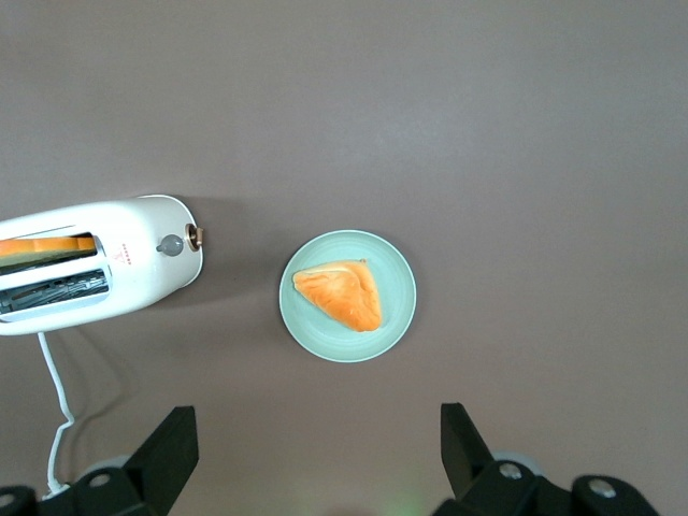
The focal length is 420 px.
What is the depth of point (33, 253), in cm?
40.2
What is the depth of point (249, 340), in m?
0.634
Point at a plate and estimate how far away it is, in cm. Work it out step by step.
Position in the image: (326, 338)
Edge pixels: (280, 296), (415, 296)
Size in pixels = 415 - 280 = 135 px
Real size ≈ 20.0 cm
Distance = focal length * real size / size in pixels = 420 * 20.0 / 135 = 62.2 cm
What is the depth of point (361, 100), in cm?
58.4
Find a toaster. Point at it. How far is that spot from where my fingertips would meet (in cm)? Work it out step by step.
Where the fingertips would meet: at (322, 401), depth ≈ 15.5 cm
Toaster: at (144, 255), depth ≈ 44.8 cm
Ahead = object depth - fingertip depth = 44.8 - 15.5 = 29.3 cm
Right of the fingertips ≈ -21.2 cm
Down from the fingertips ≈ -5.7 cm
Total distance = sqrt(ahead^2 + right^2 + down^2) = sqrt(29.3^2 + (-21.2)^2 + (-5.7)^2) = 36.6 cm
